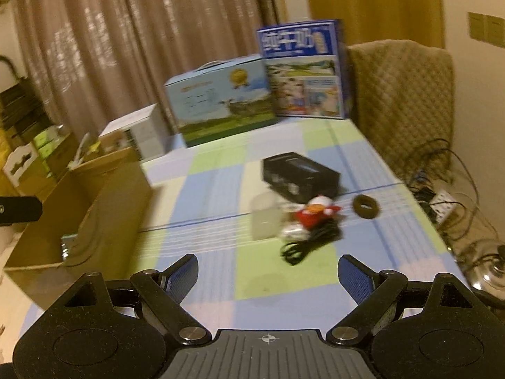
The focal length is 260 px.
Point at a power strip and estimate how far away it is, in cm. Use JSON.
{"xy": [443, 210], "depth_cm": 66.8}
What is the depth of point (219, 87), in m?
0.642
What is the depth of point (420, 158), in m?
0.848
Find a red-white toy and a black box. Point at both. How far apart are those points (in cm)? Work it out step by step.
Red-white toy: pixel (320, 208), depth ~ 36.6 cm
Black box: pixel (295, 176), depth ~ 42.7 cm
Offset across the image ~ 5.9 cm
Depth offset = 42.7 - 36.6 = 6.1 cm
Total distance = sqrt(offset across the image**2 + depth offset**2) = sqrt(5.9**2 + 6.1**2) = 8.5 cm
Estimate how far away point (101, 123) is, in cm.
154.6
